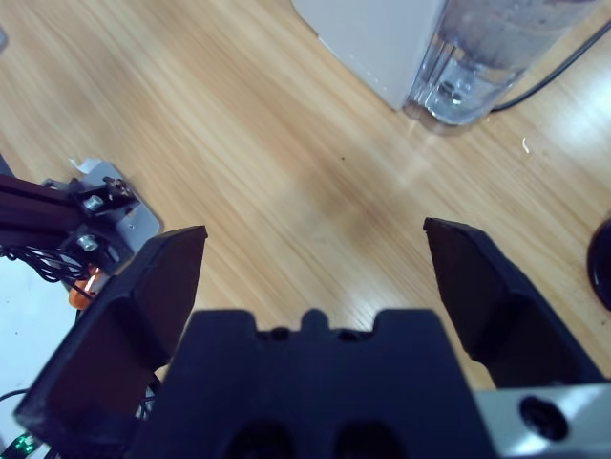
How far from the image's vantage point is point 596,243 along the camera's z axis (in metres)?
0.271

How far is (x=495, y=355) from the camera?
0.082 m

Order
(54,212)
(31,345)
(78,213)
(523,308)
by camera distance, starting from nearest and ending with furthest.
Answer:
(523,308) → (54,212) → (78,213) → (31,345)

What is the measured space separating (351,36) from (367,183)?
5.42 inches

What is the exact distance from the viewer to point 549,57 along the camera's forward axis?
29.5 cm

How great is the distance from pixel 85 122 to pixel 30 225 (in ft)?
0.552

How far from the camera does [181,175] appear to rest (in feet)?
1.050

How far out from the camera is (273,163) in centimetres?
31.2

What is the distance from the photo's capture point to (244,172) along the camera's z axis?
314 millimetres

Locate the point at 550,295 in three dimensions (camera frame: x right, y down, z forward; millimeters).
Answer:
(234, 51, 277)

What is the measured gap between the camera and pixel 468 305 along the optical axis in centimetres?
8.9

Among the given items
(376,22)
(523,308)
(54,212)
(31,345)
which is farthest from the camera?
(31,345)

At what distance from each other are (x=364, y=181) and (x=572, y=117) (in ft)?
0.744

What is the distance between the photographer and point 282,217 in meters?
0.306

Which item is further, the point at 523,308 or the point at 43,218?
the point at 43,218

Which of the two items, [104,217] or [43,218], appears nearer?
[43,218]

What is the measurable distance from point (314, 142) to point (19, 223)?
27.3 cm

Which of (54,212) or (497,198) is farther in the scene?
(497,198)

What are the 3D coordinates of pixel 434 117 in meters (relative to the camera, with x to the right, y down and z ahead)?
(0.122, -0.126, 0.283)

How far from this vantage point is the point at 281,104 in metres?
0.317

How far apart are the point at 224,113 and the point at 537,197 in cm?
34.5

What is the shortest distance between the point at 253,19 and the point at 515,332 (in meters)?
0.402

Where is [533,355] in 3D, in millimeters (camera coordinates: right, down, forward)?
(53, 27, 68)
